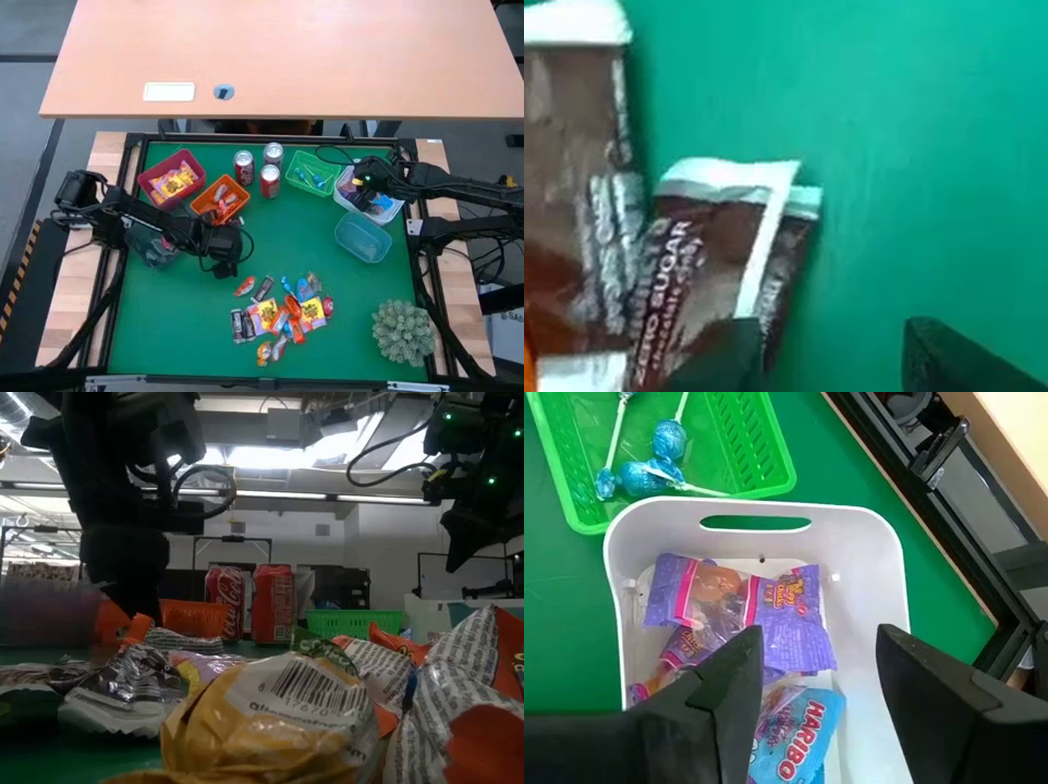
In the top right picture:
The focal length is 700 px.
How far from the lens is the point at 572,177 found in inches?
5.01

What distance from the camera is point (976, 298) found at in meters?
0.12

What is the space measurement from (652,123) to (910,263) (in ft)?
0.19

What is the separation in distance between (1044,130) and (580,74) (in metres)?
0.08

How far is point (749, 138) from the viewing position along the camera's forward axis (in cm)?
13.4

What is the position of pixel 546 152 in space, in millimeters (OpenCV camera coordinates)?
(-45, -8, 128)

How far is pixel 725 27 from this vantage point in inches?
5.40

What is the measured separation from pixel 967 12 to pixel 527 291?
9.5 cm

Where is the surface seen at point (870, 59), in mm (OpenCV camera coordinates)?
(15, -25, 132)

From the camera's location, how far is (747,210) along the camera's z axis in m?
0.13

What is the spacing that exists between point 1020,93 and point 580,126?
0.08 metres

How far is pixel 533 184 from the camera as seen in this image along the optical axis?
127 millimetres

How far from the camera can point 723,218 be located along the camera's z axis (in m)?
0.13

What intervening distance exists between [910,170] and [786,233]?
0.99 inches

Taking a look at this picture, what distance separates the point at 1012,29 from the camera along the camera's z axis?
12.8cm

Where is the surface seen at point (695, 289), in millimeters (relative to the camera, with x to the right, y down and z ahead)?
(-16, 17, 124)

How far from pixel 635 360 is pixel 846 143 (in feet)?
0.18

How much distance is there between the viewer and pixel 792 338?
0.420ft
